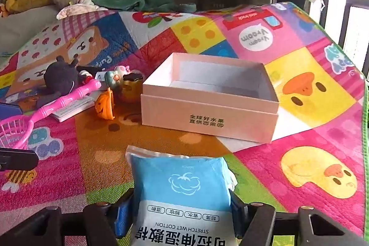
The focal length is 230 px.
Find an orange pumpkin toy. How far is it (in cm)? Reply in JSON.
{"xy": [105, 107], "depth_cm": 35.1}
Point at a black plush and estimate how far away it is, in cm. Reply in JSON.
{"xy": [61, 78], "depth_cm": 41.7}
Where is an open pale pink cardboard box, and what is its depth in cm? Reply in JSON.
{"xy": [206, 109], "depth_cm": 31.6}
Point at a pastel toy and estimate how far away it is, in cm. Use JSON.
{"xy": [114, 78], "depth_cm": 43.2}
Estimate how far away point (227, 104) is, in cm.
30.6
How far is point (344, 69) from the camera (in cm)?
46.6
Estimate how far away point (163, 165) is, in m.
0.127
